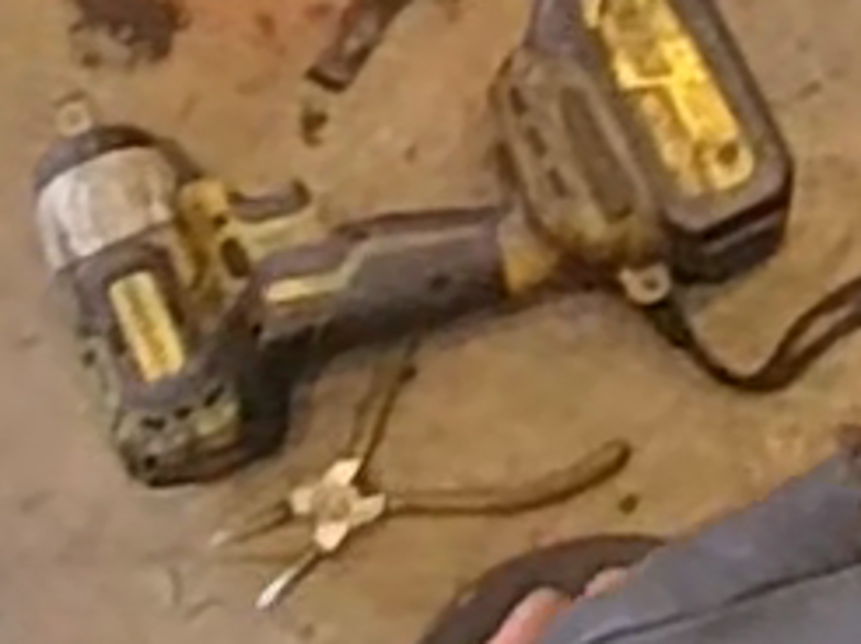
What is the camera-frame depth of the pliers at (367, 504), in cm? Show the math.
Edges: (259, 591), (630, 456)
Physical size across the view: about 14.6 cm
Size in the image = sqrt((630 - 259)^2 + (591 - 456)^2) = 395 px
Focal length: about 2350 px
Depth = focal length * physical size / size in the image = 2350 * 14.6 / 395 = 86.9 cm
